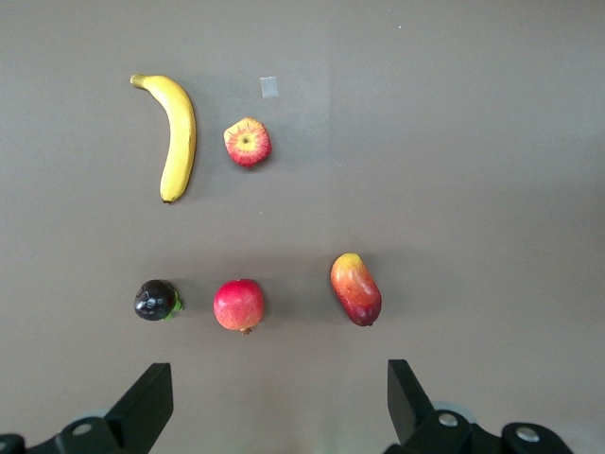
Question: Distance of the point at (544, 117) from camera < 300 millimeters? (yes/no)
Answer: No

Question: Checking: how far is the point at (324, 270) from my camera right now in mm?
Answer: 606

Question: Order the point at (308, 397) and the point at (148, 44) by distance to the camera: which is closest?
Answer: point at (148, 44)

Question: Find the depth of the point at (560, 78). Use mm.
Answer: 566

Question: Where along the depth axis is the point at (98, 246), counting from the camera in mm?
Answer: 584

